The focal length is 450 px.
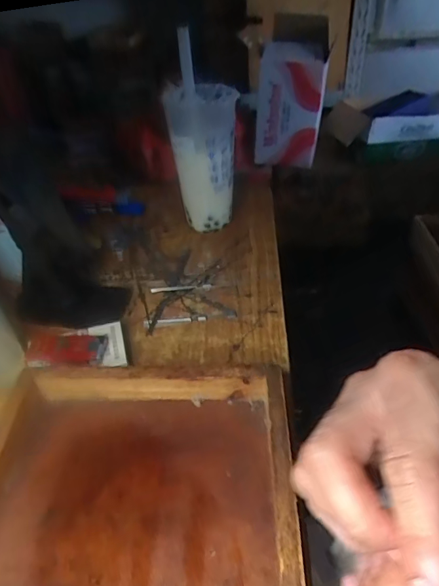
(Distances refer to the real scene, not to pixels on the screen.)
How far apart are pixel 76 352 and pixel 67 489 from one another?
0.133 meters

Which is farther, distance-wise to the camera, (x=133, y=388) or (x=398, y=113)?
(x=398, y=113)

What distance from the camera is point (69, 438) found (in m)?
0.321

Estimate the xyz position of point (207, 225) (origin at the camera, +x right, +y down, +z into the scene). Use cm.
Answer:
(-1.6, -8.7, 58.3)

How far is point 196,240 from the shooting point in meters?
0.580

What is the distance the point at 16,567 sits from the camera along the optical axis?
26.0 centimetres

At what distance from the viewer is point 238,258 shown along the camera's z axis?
21.51 inches

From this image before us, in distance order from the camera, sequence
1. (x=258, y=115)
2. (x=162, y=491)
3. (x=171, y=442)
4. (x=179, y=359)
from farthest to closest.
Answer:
(x=258, y=115) > (x=179, y=359) > (x=171, y=442) > (x=162, y=491)

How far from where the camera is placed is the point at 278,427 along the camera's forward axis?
0.293 metres

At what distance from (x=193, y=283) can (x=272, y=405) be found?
0.233 meters

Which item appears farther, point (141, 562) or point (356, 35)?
point (356, 35)

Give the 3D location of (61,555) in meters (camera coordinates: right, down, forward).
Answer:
(-0.093, 0.154, 0.265)

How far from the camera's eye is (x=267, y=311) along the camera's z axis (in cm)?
47.4

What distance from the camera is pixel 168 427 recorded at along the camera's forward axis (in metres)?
0.330

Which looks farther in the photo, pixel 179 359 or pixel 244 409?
pixel 179 359

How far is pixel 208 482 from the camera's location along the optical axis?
0.295 metres

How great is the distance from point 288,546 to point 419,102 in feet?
6.562

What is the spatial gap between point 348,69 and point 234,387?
214.5 centimetres

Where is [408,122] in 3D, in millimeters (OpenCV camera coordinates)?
(738, -664, 1759)

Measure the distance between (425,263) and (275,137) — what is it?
0.798 metres

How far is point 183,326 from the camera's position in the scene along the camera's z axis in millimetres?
465

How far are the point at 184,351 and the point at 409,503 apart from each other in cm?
30.2

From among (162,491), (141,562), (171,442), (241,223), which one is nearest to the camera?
(141,562)
